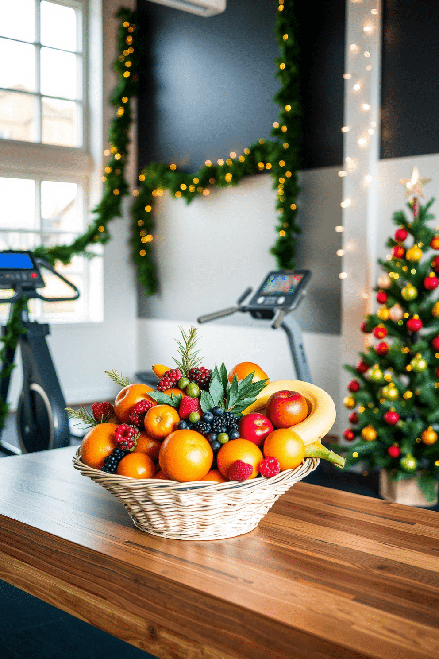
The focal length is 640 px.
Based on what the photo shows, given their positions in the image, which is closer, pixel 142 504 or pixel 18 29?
pixel 142 504

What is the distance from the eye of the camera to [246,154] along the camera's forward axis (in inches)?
193

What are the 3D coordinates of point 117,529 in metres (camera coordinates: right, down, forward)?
(-0.18, 0.35, 1.10)

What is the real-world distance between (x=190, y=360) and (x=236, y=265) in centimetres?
409

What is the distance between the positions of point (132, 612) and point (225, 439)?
11.7 inches

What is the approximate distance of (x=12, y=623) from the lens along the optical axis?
5.16 ft

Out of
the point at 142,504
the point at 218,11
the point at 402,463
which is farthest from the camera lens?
the point at 218,11

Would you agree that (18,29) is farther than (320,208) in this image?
Yes

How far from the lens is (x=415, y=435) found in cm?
311

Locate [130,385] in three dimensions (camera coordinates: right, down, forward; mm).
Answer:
(-168, 107, 1204)

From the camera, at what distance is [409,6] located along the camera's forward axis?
152 inches

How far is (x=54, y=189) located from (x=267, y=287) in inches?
115

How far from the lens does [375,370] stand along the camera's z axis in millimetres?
3244

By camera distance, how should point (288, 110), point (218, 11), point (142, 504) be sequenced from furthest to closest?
1. point (288, 110)
2. point (218, 11)
3. point (142, 504)

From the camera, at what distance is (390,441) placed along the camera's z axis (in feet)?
10.5

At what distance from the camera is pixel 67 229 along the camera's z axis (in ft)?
19.8

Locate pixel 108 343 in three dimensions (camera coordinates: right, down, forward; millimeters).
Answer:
(-1066, 130, 6113)

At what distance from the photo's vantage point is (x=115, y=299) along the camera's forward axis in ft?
20.1

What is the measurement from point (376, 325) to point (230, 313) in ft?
2.79

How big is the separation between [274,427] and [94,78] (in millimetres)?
5590

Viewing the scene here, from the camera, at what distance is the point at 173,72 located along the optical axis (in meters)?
5.75

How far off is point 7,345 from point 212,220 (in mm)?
2229

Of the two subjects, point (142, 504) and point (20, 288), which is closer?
point (142, 504)
